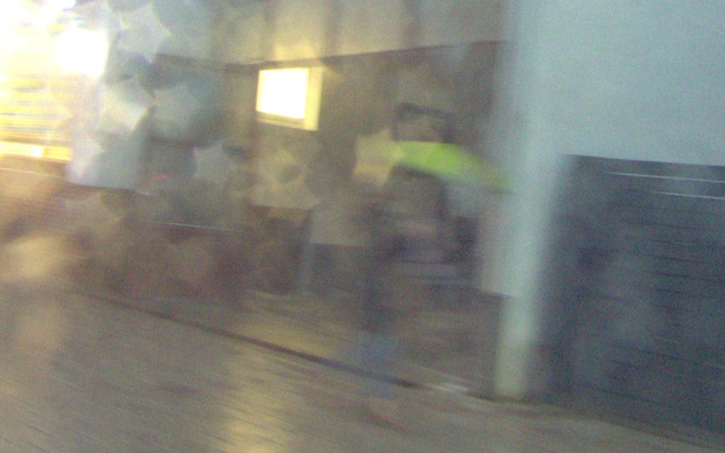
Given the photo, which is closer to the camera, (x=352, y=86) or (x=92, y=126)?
(x=92, y=126)

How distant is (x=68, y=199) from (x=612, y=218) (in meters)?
6.29

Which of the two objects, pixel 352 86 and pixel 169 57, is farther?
pixel 352 86

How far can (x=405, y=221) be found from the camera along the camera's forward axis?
471cm

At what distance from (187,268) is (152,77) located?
2298 mm

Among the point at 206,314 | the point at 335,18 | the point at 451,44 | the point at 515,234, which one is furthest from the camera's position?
the point at 206,314

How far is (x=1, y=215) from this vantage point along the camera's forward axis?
32.5 ft

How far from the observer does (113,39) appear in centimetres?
868

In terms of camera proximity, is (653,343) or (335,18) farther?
(335,18)

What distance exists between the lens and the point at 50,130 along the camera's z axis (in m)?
9.52

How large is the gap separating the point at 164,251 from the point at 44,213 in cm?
193

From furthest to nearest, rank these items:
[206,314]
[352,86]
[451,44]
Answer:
[352,86] → [206,314] → [451,44]

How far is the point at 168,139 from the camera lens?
8384 mm

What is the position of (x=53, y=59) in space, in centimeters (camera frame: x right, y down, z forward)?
(-388, -202, 957)

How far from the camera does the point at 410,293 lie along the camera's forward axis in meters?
4.70

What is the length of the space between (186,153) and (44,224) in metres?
2.25

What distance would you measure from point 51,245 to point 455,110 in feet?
21.6

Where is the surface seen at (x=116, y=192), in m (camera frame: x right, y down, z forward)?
(-2.83, -0.39, 8.81)

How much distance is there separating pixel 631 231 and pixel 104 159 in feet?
19.4

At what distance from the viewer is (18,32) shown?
33.3ft

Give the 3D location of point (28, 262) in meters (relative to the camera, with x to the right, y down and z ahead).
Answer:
(-4.09, 0.42, 9.43)

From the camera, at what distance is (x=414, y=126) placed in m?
12.0

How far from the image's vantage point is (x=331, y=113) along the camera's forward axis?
1084 cm
